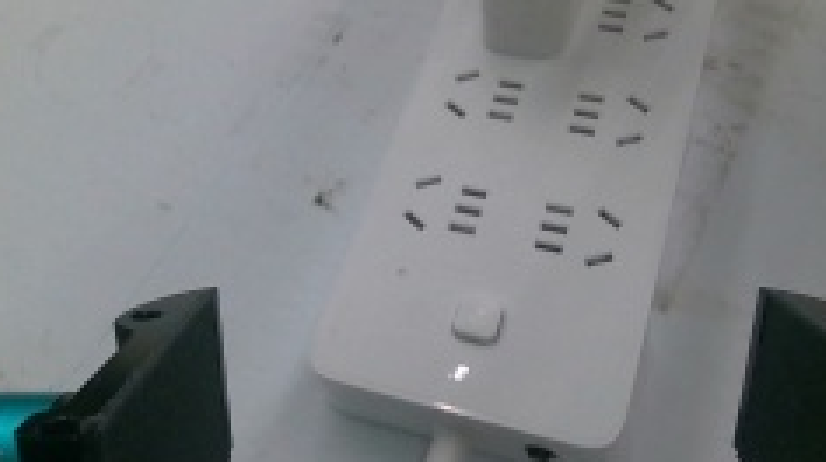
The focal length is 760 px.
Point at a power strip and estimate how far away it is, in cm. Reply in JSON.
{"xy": [484, 320], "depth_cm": 20.4}
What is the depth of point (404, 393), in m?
0.20
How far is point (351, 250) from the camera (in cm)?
21.9
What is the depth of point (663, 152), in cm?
22.2
